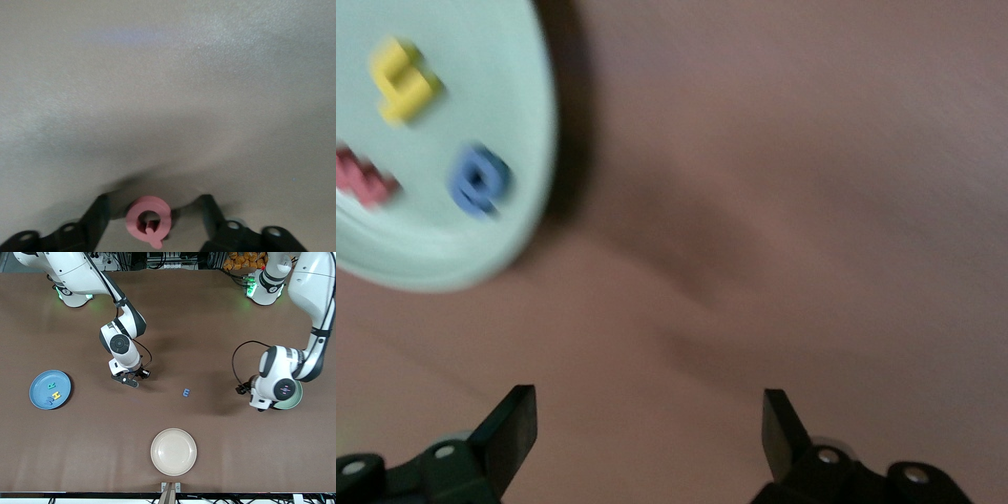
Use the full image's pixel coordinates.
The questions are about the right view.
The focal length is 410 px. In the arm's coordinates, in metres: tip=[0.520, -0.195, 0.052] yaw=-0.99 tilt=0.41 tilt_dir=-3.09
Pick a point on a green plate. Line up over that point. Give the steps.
Green plate: pixel (494, 126)
Going straight down, the gripper lands at: (679, 324)
Error right in the picture ≈ -0.086 m
Error up in the picture ≈ 0.102 m
Picture right, in the arm's axes = (cos(yaw), sin(yaw)) = (cos(-0.99), sin(-0.99)) = (0.549, -0.836)
Picture up, in the arm's axes = (-sin(yaw), cos(yaw)) = (0.836, 0.549)
Move = error right * picture right + error up * picture up = -0.086 * (0.549, -0.836) + 0.102 * (0.836, 0.549) = (0.038, 0.128) m
Target = tip + move = (0.520, -0.195) + (0.038, 0.128) = (0.558, -0.067) m
Distance to move = sqrt(0.038^2 + 0.128^2) = 0.134 m
Already lined up (within 0.02 m)? 0.134 >= 0.02, so no
